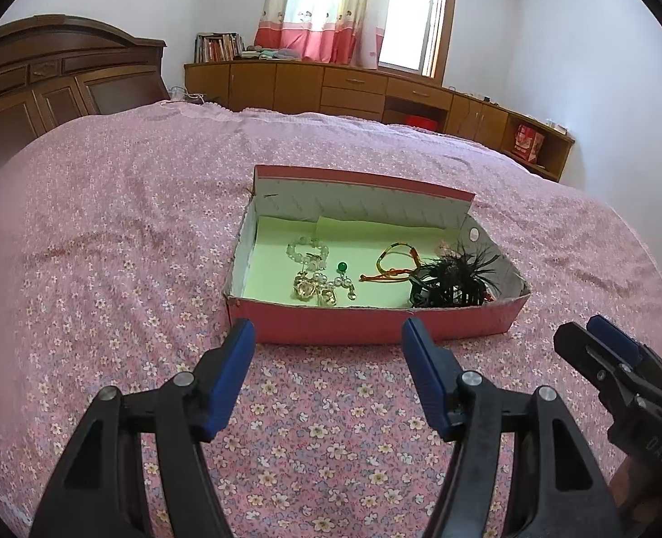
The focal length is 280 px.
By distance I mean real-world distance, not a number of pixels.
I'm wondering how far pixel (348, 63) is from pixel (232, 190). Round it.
Around 216 cm, point to point.
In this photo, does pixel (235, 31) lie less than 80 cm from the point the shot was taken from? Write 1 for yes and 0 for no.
0
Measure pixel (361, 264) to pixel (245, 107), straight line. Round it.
Approximately 211 cm.
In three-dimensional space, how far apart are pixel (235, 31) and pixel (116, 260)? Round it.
Estimated: 258 cm.
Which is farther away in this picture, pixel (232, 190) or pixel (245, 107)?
Pixel (245, 107), it's more distant.
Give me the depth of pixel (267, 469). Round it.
That's 14 cm.
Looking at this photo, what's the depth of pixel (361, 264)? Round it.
It's 30 cm away.
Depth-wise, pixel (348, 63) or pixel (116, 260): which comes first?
Looks like pixel (116, 260).
